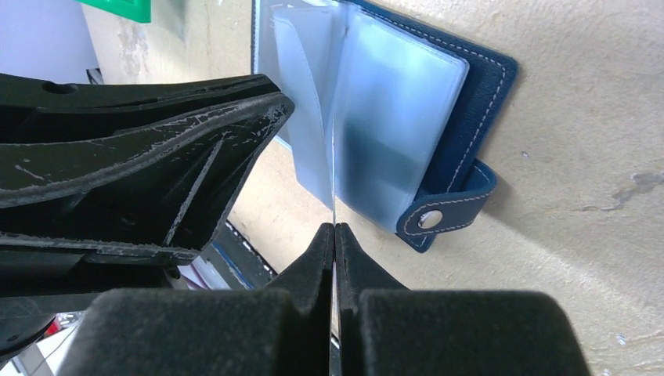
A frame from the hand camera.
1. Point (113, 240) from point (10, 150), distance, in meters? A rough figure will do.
0.04 meters
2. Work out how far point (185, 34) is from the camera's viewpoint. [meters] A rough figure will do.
0.29 meters
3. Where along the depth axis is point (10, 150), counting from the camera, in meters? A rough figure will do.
0.09 meters
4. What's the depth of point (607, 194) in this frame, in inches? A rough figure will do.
5 inches
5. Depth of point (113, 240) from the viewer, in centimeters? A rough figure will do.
11 centimeters
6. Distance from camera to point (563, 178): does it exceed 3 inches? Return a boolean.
True
